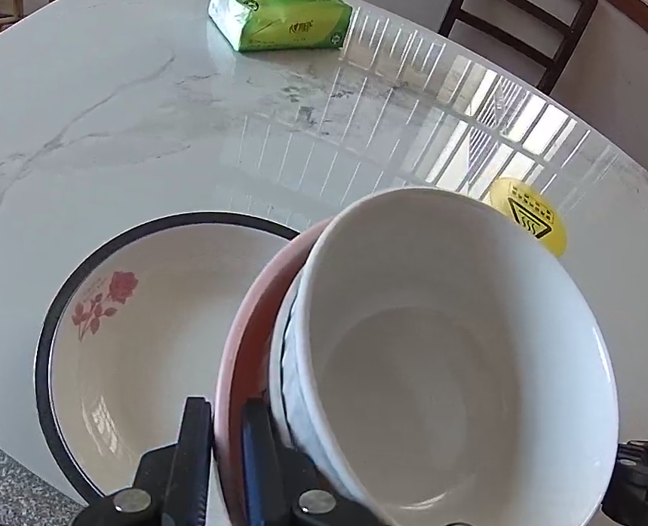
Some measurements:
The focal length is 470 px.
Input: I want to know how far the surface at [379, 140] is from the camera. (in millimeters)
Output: Roughly 409 millimeters from the viewpoint.
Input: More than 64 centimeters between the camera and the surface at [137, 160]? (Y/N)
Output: N
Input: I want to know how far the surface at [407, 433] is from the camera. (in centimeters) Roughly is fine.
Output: The surface at [407, 433] sits about 16 centimeters away.
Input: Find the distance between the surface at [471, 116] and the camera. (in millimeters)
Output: The depth is 490 millimeters.
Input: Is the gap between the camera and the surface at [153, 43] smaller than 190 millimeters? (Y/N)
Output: N
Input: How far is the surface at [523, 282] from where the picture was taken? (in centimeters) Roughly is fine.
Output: The camera is 17 centimeters from the surface at [523, 282].
